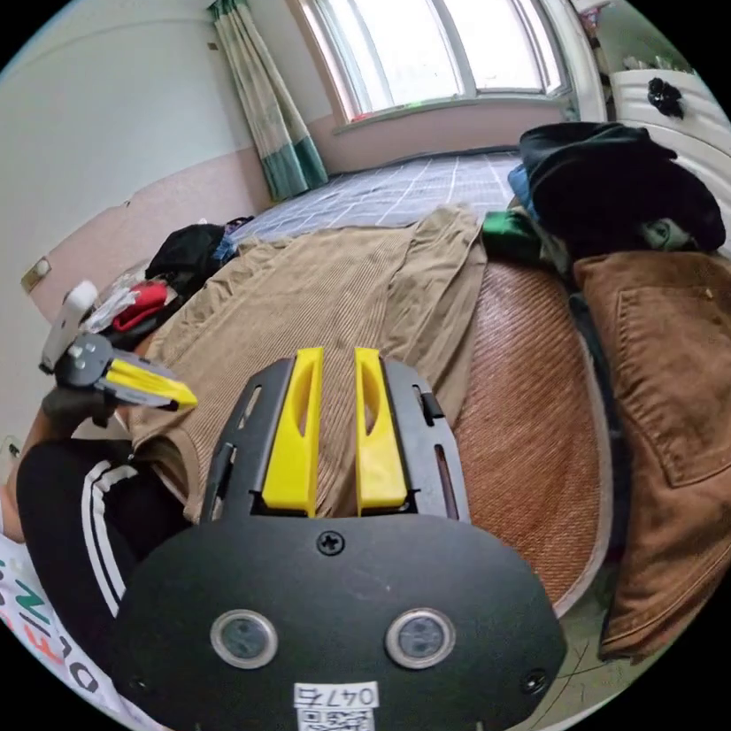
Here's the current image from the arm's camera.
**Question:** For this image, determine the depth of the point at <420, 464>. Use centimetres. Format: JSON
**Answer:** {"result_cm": 7.0}

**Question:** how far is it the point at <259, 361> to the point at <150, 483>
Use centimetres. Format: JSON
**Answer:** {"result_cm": 32.5}

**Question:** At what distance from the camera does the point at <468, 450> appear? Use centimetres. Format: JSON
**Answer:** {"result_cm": 24.7}

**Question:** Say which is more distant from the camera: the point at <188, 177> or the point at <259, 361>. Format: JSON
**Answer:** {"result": "point at <188, 177>"}

